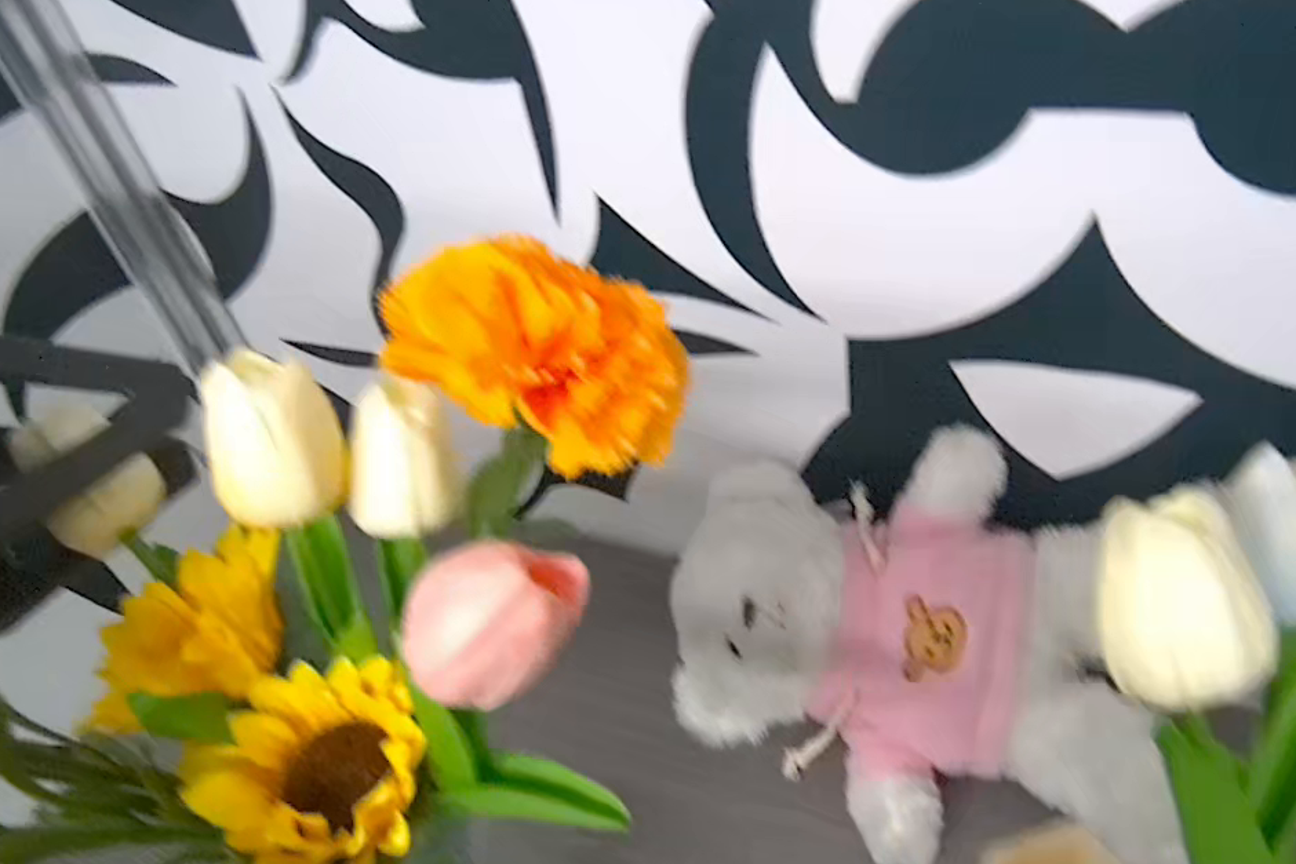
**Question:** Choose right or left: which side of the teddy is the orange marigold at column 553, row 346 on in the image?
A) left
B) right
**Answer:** A)

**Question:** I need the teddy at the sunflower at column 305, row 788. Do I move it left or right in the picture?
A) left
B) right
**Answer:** A)

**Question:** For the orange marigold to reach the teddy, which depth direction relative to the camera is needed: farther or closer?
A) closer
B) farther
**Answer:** B)

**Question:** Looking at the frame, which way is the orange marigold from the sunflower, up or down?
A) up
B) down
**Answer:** A)

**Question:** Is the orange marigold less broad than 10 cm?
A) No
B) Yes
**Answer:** B)

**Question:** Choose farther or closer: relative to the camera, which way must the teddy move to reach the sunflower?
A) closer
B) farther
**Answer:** A)

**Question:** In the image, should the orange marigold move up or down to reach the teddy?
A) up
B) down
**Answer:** B)

